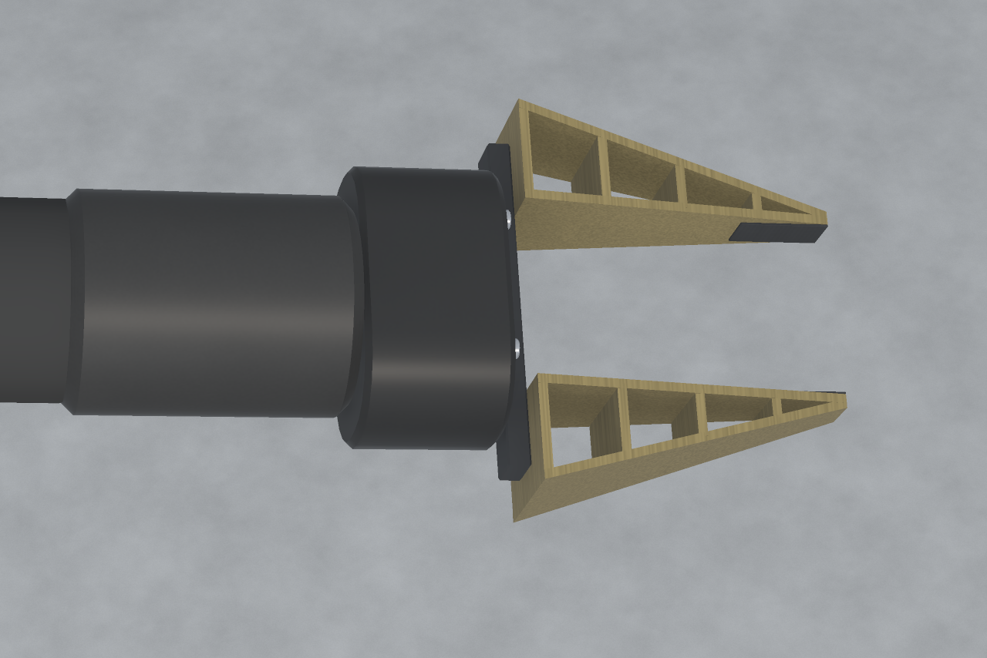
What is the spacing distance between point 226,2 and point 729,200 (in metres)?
1.73

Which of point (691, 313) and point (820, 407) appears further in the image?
point (691, 313)

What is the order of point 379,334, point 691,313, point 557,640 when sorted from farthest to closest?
point 691,313
point 557,640
point 379,334

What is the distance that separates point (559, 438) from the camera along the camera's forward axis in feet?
7.23

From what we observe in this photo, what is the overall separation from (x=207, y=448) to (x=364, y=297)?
1.46 meters

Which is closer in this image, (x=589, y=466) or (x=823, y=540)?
(x=589, y=466)

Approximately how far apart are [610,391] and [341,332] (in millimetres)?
70

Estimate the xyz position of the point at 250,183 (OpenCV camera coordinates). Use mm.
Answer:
(-185, -111, 2363)

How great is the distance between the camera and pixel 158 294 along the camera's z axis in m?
0.73

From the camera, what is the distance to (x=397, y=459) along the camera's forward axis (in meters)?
2.19

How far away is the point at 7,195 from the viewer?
2352mm

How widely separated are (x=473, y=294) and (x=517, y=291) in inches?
0.97

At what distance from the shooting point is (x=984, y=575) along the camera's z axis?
2131 millimetres

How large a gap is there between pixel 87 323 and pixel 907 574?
4.801 feet

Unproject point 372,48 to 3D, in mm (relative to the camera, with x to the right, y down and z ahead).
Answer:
(-96, -222, 2460)

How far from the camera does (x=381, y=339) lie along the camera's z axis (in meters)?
0.74

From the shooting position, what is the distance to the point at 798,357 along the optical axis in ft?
7.40

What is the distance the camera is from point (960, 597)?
2.12 metres

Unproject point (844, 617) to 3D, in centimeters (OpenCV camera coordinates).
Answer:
(23.9, 19.6, 210.7)

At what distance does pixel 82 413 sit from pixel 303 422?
1464 millimetres

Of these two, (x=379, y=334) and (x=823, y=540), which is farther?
(x=823, y=540)

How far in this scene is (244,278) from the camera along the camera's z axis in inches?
28.97

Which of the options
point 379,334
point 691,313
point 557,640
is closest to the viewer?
point 379,334
